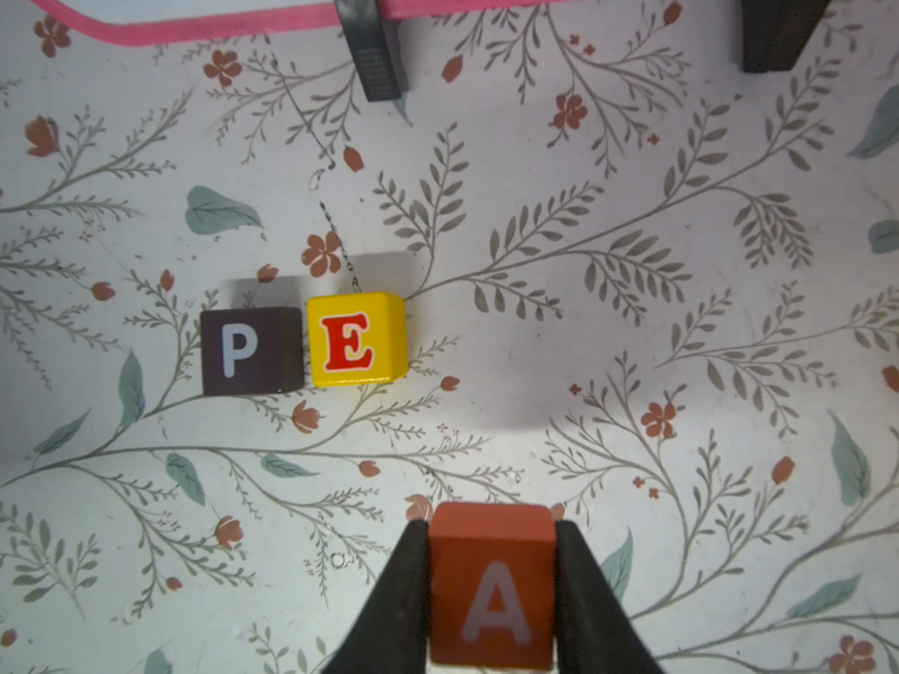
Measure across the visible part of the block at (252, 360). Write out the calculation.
True size ≈ 2.8 cm
Edge pixels: (249, 309), (254, 393)
Size in pixels = √((254 - 249)² + (393 - 309)²) = 84 px
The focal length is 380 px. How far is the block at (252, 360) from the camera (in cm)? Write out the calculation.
Distance from the camera = focal length · true size / size in pixels = 380 · 2.8 / 84 = 12.7 cm
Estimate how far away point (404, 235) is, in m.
0.15
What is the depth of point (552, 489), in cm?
14.5
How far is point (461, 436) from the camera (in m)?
0.15
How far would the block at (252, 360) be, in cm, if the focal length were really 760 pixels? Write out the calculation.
Distance from the camera = focal length · true size / size in pixels = 760 · 2.8 / 84 = 25.3 cm
